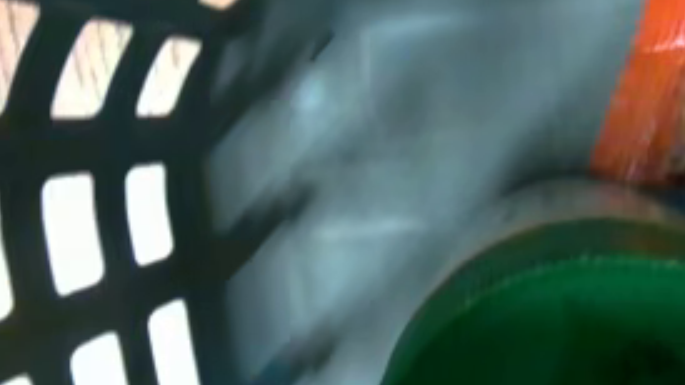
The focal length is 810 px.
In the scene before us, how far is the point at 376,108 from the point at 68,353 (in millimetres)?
79

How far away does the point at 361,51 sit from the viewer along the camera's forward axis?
0.178m

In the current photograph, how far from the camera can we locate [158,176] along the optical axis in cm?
17.0

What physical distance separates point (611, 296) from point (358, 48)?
4.06 inches

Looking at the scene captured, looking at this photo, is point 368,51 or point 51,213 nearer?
point 51,213

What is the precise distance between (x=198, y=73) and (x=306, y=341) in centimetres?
6.4

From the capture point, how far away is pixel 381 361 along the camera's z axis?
7.32 inches

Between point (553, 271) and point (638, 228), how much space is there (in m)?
0.018

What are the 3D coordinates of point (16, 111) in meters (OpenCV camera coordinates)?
(-0.048, -0.012, 0.130)

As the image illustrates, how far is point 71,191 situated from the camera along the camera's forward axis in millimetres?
145

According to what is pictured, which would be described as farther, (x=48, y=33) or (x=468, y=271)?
(x=48, y=33)

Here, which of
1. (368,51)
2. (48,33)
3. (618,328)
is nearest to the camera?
(618,328)

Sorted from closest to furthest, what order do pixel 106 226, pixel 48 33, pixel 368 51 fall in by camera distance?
pixel 48 33, pixel 106 226, pixel 368 51

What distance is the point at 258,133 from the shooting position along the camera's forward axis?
0.184 m

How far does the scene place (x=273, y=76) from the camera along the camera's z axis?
181 millimetres

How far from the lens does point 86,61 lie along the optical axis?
5.51 inches

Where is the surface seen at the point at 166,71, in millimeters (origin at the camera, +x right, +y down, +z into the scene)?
(-33, -23, 162)

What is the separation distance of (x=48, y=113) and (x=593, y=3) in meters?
0.105

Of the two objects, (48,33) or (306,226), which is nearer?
(48,33)

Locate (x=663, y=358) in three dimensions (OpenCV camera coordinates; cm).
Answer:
(3.6, 1.9, 8.8)

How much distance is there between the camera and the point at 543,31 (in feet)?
0.551

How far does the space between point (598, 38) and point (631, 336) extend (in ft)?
0.306

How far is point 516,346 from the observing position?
3.58 inches
